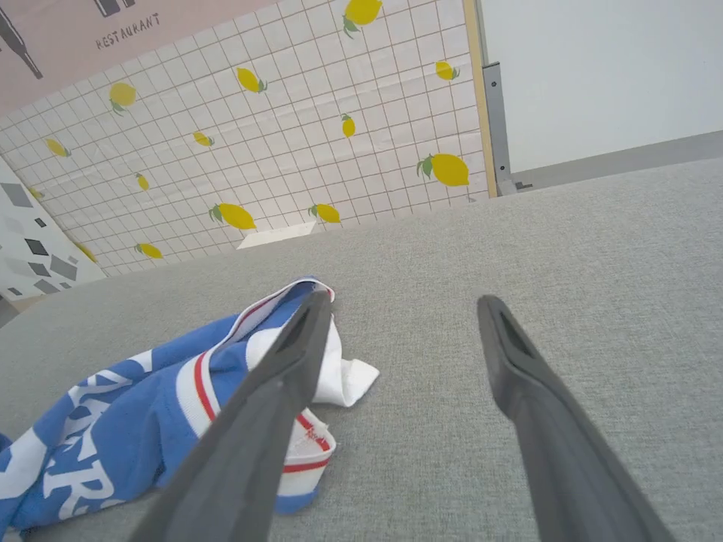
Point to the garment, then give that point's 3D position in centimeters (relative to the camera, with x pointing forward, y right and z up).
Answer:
(135, 430), at (21.8, -12.7, -9.0)

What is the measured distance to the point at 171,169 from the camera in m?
0.990

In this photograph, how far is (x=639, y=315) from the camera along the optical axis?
20.8 cm

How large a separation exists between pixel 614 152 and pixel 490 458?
3.483ft

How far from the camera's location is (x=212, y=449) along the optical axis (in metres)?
0.064

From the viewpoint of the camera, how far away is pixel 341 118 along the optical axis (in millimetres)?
836

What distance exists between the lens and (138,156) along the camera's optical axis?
982 mm

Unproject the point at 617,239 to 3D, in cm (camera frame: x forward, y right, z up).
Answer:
(27.0, 19.7, 2.5)

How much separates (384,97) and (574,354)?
728 millimetres

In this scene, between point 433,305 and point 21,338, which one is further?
point 21,338

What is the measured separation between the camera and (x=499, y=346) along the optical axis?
0.084 m

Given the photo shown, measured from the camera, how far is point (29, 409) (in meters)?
0.335

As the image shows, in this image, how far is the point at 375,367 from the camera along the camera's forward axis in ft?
0.798

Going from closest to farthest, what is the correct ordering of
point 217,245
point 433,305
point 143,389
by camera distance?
point 143,389 → point 433,305 → point 217,245

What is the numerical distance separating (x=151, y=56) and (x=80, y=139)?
325 millimetres

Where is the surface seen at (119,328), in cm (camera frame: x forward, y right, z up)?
(39.7, -24.7, -5.9)

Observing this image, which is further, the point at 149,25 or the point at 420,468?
the point at 149,25

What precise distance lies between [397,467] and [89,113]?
3.631ft
